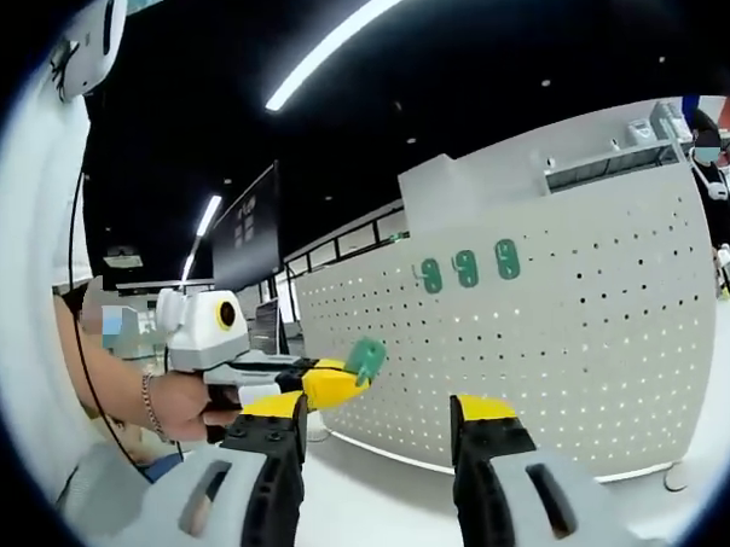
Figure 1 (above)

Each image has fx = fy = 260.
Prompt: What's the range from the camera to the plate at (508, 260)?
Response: Its depth is about 25.1 cm.

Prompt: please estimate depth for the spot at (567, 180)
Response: Somewhere near 166.0 cm.

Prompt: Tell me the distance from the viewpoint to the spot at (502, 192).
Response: I'd estimate 237.4 cm.

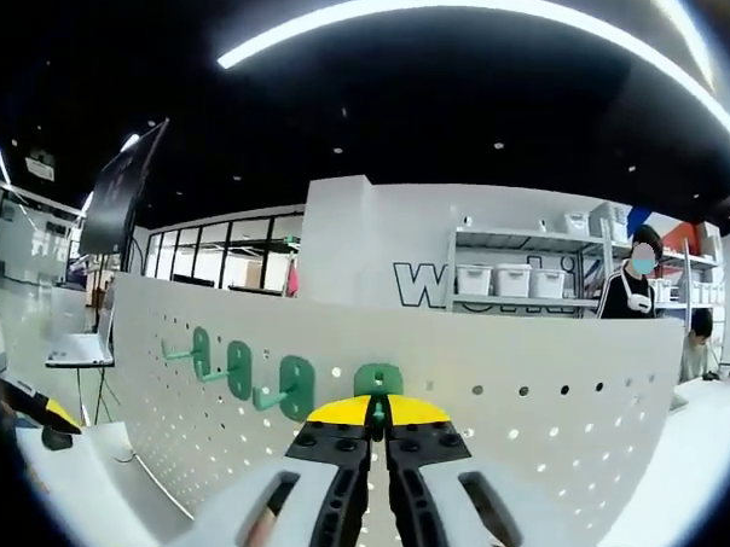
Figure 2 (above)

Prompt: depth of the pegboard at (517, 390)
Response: That's 10.5 cm.

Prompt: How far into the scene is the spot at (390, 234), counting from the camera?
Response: Close to 274.5 cm.

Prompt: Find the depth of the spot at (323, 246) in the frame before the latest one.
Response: It's about 524.6 cm away.

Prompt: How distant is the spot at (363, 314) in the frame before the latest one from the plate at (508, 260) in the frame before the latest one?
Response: That's roughly 24.3 cm.

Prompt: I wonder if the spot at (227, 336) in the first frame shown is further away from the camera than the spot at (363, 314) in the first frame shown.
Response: no

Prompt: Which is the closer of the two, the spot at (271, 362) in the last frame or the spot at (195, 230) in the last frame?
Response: Should be the spot at (271, 362) in the last frame.

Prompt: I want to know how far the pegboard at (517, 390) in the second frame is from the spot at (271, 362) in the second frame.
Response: Around 14.8 cm.

